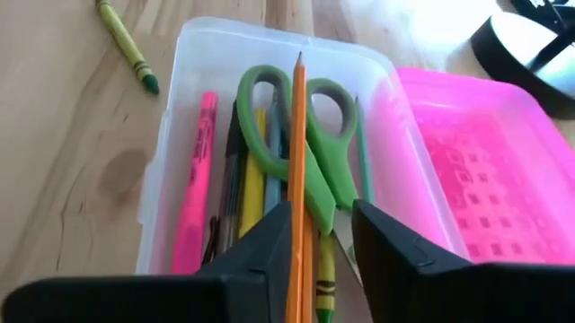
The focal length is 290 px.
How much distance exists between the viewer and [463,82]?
0.233 meters

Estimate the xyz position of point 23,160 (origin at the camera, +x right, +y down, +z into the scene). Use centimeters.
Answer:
(-12.1, -0.1, 12.9)

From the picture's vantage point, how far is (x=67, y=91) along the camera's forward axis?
0.152 meters

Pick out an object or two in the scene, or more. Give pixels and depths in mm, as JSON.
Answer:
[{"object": "pink marker", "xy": [194, 187], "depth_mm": 136}, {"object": "orange pencil", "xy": [295, 179], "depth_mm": 126}]

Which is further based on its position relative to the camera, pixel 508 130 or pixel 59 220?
pixel 508 130

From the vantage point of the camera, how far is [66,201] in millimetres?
125

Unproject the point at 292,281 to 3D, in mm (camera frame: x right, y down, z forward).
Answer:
(0, 45, 108)

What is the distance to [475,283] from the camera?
41 mm

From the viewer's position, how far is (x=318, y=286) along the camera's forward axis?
124mm

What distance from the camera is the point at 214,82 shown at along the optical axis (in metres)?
0.187

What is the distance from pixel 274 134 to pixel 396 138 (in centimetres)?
7.5

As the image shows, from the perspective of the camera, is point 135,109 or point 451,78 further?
point 451,78

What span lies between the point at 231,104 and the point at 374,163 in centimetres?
9.6

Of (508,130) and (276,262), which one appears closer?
(276,262)

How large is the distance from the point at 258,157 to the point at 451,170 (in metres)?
0.148

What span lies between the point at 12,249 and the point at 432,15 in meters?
0.425

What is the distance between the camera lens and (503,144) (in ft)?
0.782

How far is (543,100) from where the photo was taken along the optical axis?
0.291m
